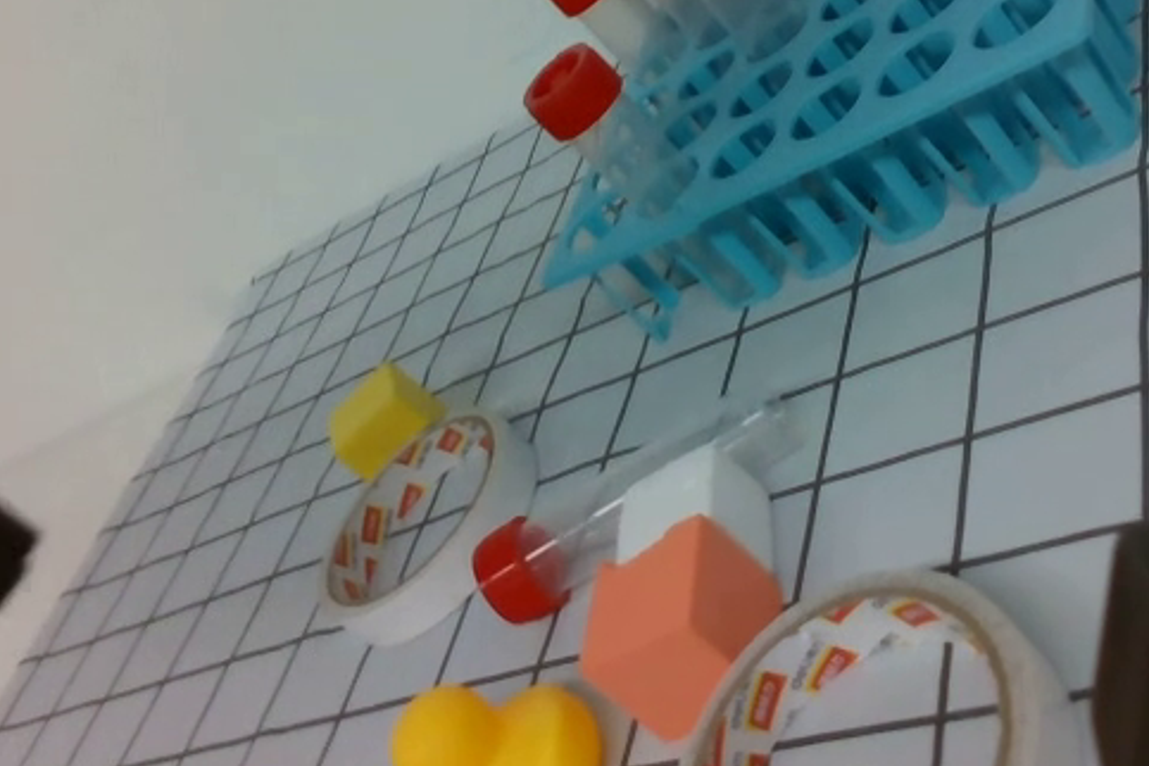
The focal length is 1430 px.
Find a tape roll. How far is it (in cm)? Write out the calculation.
Location: (388, 593)
Edge pixels: (358, 635), (498, 417)
Size in the image = sqrt((498 - 358)^2 + (635 - 417)^2) = 259 px
True size: about 8.8 cm
Distance from the camera = focal length * true size / size in the image = 1430 * 8.8 / 259 = 48.6 cm
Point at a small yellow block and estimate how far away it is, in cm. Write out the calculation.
Location: (388, 407)
Edge pixels: (341, 460), (417, 384)
Size in the image = sqrt((417 - 341)^2 + (460 - 384)^2) = 107 px
True size: about 4.1 cm
Distance from the camera = focal length * true size / size in the image = 1430 * 4.1 / 107 = 54.8 cm
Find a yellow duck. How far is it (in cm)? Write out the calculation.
Location: (453, 736)
Edge pixels: (396, 733), (598, 733)
Size in the image = 598 - 396 = 202 px
True size: about 5.2 cm
Distance from the camera = focal length * true size / size in the image = 1430 * 5.2 / 202 = 36.8 cm
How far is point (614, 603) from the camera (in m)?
0.363
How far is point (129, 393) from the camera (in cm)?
106.5
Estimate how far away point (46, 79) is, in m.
0.867
